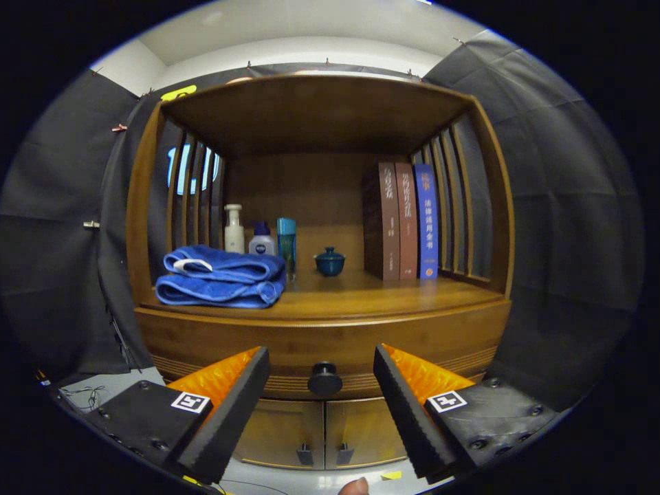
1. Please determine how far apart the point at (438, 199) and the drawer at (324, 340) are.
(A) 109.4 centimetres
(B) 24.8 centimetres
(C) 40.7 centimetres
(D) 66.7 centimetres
C
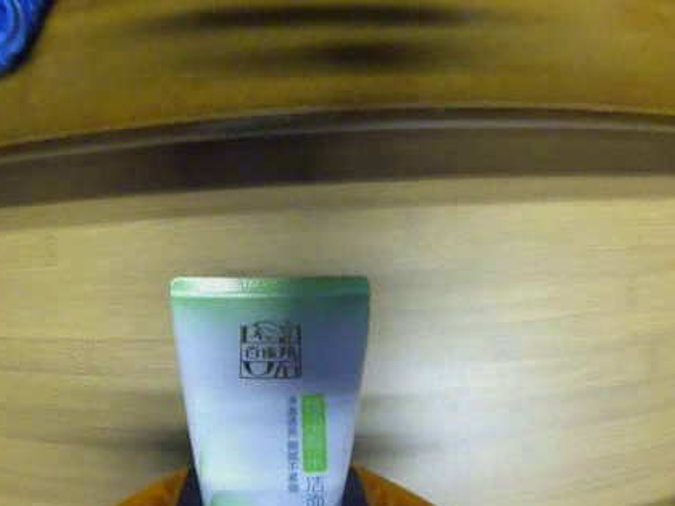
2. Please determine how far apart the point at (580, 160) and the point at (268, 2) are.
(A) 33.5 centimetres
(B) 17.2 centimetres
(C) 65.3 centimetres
B
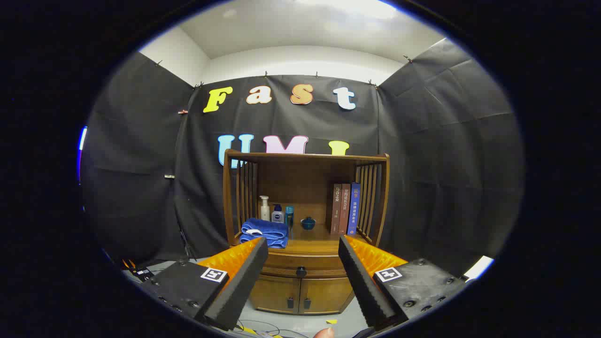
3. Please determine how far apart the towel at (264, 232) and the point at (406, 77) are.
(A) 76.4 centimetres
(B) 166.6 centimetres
B
